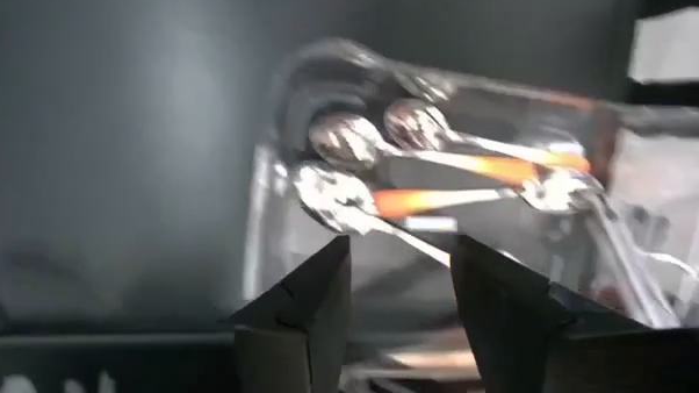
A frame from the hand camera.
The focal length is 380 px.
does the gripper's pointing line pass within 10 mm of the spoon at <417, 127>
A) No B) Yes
A)
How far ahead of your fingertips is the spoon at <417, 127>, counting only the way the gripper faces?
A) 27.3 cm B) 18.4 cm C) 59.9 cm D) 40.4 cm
B)
